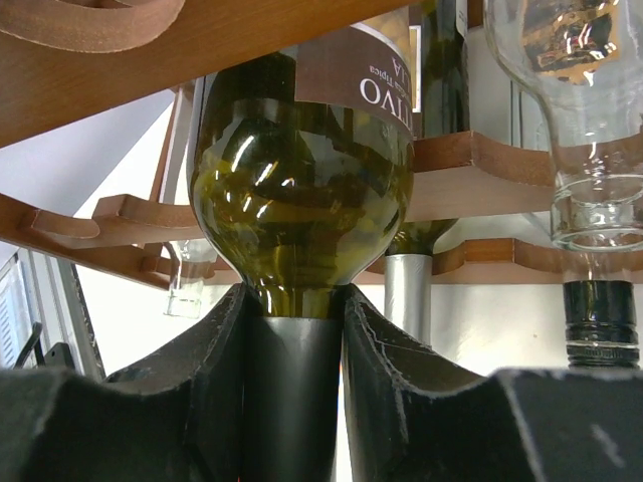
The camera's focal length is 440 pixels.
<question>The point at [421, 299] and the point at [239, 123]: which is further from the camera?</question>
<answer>the point at [421, 299]</answer>
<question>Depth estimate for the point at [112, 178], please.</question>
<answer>Close to 0.549 m.</answer>
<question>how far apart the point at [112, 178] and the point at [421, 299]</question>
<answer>They're about 0.455 m apart.</answer>
